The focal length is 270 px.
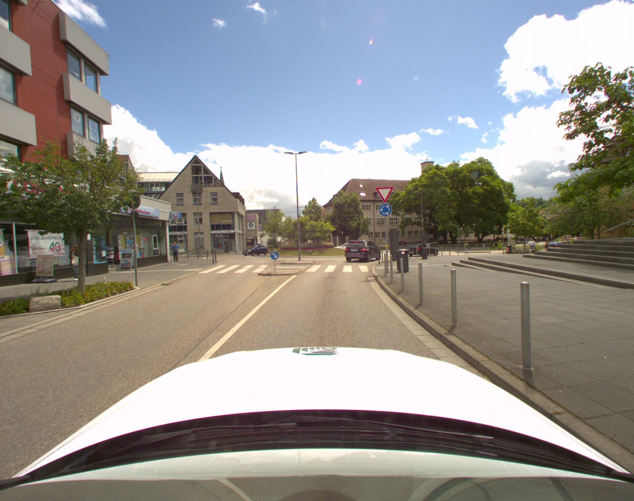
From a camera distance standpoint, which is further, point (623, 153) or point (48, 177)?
point (623, 153)

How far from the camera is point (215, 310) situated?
21.5ft

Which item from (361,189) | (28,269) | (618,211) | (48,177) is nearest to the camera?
(48,177)

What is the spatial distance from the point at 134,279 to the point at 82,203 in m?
5.95

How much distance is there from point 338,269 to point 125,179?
10997 millimetres

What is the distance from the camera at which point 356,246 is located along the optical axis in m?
21.4

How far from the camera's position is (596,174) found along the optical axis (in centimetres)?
987

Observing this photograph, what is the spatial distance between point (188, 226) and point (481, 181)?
52.8 meters

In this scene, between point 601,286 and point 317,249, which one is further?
point 317,249

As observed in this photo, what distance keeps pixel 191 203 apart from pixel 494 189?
52.9m

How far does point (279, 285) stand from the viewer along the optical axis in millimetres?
9949

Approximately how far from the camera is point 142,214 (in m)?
18.9

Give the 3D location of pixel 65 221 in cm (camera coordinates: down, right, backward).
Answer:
(-86, -768, -816)

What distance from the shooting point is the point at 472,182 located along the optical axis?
166 ft

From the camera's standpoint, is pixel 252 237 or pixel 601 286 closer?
pixel 601 286

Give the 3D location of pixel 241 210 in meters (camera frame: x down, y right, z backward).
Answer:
(-7.52, -14.53, -51.79)

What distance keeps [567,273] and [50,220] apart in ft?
51.9

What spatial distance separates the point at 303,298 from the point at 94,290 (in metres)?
6.95

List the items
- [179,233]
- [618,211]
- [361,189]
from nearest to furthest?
[618,211] < [179,233] < [361,189]

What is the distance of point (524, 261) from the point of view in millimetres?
11328

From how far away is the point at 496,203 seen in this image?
53.0 meters

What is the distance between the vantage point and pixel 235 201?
155 ft

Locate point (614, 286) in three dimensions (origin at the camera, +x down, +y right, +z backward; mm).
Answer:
(856, 7252, -6866)
